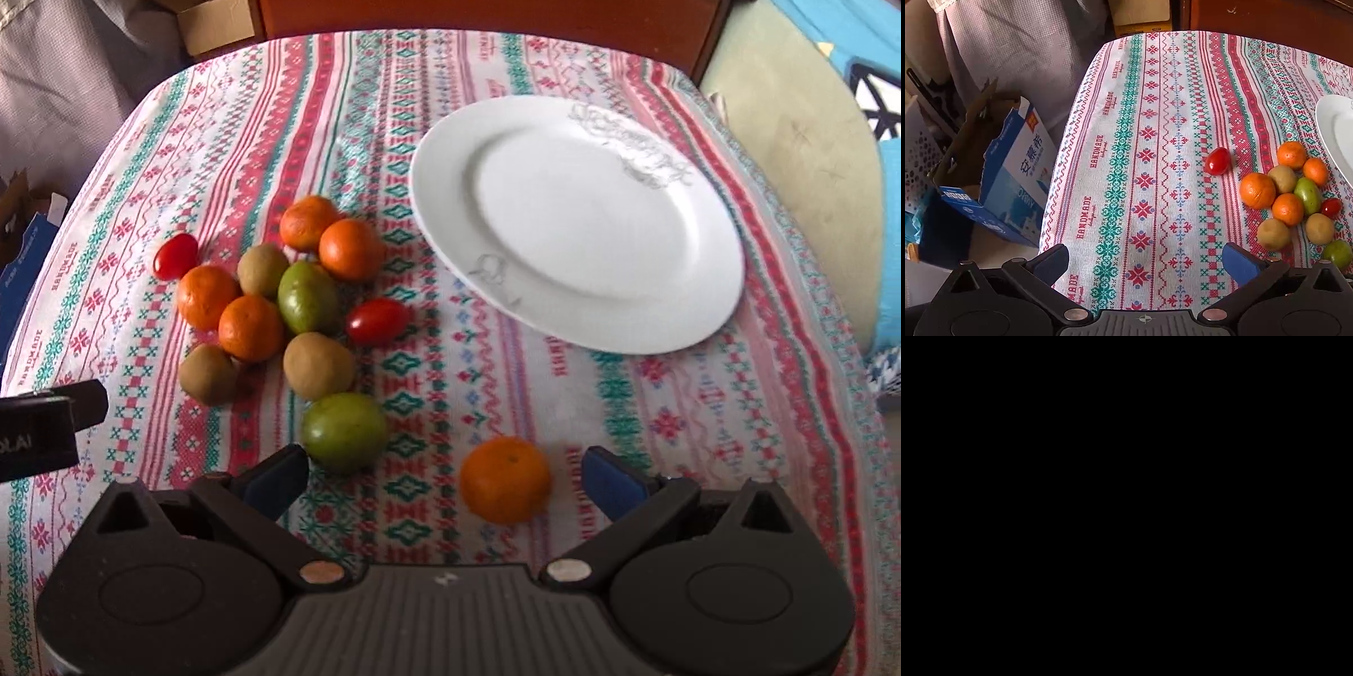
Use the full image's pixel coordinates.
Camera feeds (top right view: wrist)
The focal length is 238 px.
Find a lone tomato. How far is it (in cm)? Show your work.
Position in the image: (1218, 160)
Opposite edges: (1217, 147), (1218, 175)
Size in pixels = sqrt((1218 - 1217)^2 + (175 - 147)^2) = 28 px
Physical size: about 2.6 cm
Distance from the camera = focal length * physical size / size in pixels = 238 * 2.6 / 28 = 22.1 cm
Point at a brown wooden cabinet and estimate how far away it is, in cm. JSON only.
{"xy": [1273, 8], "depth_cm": 25.2}
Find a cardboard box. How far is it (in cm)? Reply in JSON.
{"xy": [1142, 8], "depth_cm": 38.4}
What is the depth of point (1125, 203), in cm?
20.5
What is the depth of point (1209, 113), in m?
0.25
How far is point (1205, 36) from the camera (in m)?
0.31
